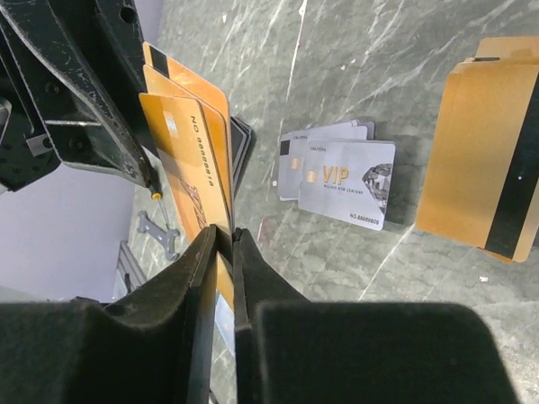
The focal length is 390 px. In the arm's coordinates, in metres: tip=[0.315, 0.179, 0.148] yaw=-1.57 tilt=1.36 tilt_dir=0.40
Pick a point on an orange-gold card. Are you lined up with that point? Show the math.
Orange-gold card: pixel (176, 124)
Spot straight below the gripper: (450, 250)
Error right in the image ≈ 0.007 m (as if seen from straight overhead; perspective puts the point's pixel left of the landing spot)
Error up in the image ≈ 0.038 m
Image right, in the arm's axes = (cos(yaw), sin(yaw)) = (cos(-1.57), sin(-1.57)) = (0.001, -1.000)
Image up, in the arm's axes = (-sin(yaw), cos(yaw)) = (1.000, 0.001)
Move = error right * image right + error up * image up = 0.007 * (0.001, -1.000) + 0.038 * (1.000, 0.001) = (0.038, -0.007) m
Target = tip + move = (0.315, 0.179) + (0.038, -0.007) = (0.353, 0.172) m
Length of the move = sqrt(0.038^2 + (-0.007)^2) = 0.039 m
Lined up (within 0.02 m)? 0.039 >= 0.02, so no
